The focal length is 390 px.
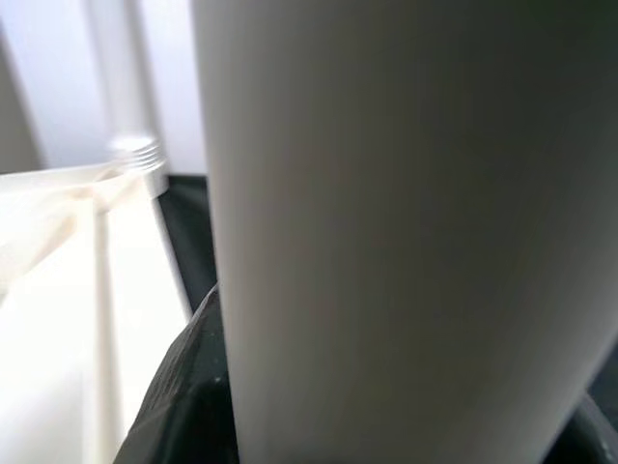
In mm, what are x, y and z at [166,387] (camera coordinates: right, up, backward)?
(-23, -26, -64)

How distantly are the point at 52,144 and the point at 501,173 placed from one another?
1.614 ft

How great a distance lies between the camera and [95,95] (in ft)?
1.35

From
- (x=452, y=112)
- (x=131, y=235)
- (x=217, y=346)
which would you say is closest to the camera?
(x=452, y=112)

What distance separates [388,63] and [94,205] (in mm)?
421

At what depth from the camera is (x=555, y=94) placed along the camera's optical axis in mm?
45

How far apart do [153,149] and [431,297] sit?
1.450 ft

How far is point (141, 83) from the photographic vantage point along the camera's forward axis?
413 millimetres

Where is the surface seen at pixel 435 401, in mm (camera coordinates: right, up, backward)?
(20, -28, -61)

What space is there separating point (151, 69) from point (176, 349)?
1.342 feet

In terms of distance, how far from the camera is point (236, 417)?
67 millimetres

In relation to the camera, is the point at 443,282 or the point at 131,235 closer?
the point at 443,282

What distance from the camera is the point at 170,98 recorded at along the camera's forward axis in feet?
1.38

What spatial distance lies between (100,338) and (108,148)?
9.70 inches

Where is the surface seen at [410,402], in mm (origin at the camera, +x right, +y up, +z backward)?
(16, -28, -62)

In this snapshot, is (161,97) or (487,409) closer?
(487,409)

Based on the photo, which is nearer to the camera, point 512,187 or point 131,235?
point 512,187

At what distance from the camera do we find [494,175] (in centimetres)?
4.8

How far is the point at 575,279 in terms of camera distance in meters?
0.05

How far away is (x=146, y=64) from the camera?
1.331ft

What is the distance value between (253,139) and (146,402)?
0.05 metres

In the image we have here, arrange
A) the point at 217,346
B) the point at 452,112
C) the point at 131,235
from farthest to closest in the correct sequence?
the point at 131,235 > the point at 217,346 > the point at 452,112

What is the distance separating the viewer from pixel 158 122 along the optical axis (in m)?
0.43
